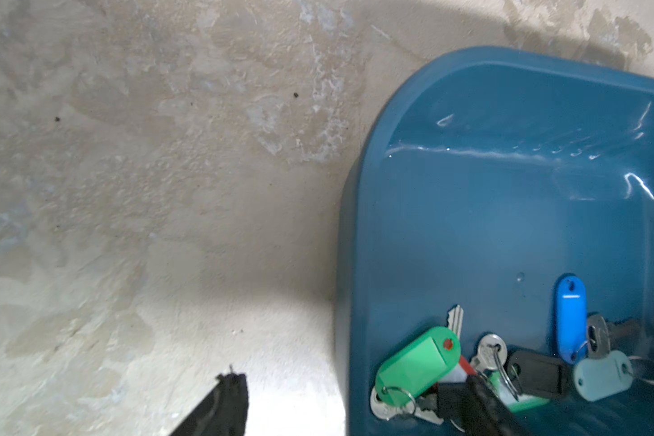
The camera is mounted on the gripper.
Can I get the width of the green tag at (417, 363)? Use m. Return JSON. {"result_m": 0.023}
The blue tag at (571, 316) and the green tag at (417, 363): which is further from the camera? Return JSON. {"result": "blue tag"}
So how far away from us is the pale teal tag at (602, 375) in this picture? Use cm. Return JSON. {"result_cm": 18.3}
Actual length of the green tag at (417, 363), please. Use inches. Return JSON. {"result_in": 1.9}
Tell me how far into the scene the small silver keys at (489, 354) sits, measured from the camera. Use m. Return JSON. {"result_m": 0.165}
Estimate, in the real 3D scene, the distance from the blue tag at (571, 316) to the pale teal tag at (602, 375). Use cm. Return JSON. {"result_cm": 4.1}
